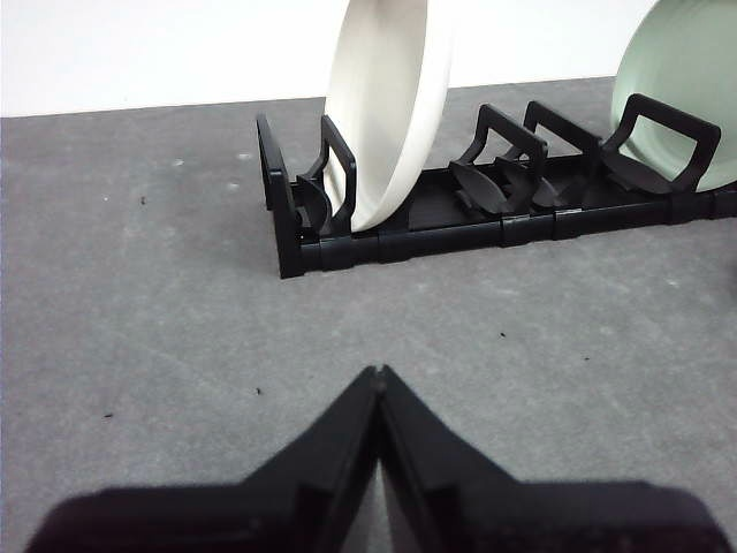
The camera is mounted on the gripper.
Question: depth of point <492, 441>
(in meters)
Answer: About 0.250 m from the camera.

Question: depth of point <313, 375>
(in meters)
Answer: About 0.284 m from the camera.

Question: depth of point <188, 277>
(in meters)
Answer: About 0.359 m from the camera.

